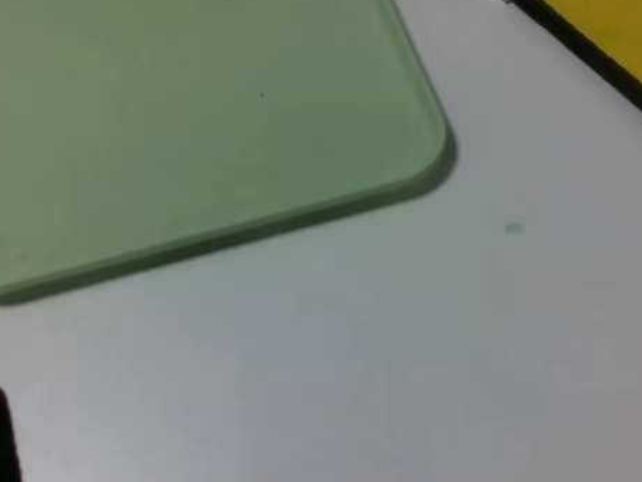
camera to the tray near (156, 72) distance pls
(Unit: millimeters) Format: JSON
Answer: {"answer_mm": 483}
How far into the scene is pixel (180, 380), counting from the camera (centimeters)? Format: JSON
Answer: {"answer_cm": 39.0}
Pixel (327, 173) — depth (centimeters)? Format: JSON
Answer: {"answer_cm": 44.1}
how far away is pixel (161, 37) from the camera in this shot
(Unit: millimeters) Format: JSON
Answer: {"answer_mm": 496}
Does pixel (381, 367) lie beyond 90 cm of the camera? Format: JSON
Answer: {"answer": false}
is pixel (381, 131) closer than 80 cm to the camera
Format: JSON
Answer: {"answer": true}
